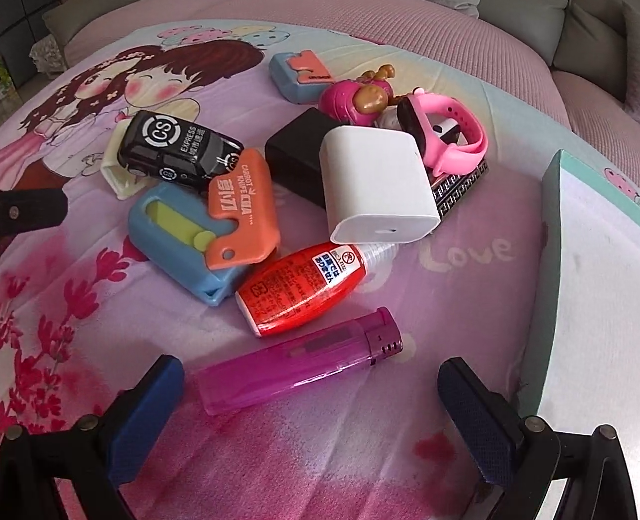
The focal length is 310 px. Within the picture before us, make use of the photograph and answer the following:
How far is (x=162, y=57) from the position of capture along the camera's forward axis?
0.848 feet

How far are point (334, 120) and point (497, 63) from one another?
14.77 inches

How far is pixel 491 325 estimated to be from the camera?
0.407 ft

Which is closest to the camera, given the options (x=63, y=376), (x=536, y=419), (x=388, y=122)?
(x=536, y=419)

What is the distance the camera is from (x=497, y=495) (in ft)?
0.218

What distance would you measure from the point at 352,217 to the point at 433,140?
0.066 meters

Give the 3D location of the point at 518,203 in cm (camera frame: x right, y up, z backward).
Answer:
(12.6, 3.6, -16.3)

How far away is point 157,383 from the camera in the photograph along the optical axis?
0.274 ft

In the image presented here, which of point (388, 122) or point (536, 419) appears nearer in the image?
point (536, 419)

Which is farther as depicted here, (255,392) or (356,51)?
(356,51)

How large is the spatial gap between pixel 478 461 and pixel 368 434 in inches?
1.72

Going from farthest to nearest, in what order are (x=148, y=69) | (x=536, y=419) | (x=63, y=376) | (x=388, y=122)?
(x=148, y=69), (x=388, y=122), (x=63, y=376), (x=536, y=419)

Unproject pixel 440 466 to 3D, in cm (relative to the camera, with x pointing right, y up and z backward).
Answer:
(4.7, -7.9, -9.2)

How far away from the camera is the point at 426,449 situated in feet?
0.316

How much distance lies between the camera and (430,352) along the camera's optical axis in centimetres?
11.8

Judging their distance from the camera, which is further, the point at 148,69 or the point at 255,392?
the point at 148,69

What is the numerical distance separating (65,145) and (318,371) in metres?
0.287

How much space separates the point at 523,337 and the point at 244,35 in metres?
0.399

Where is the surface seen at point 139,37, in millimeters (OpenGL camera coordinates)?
(-284, 363, -330)

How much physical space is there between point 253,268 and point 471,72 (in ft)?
1.221

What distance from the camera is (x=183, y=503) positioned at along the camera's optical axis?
0.259ft

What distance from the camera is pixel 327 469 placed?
9.2 cm

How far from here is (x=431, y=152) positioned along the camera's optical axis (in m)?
0.133
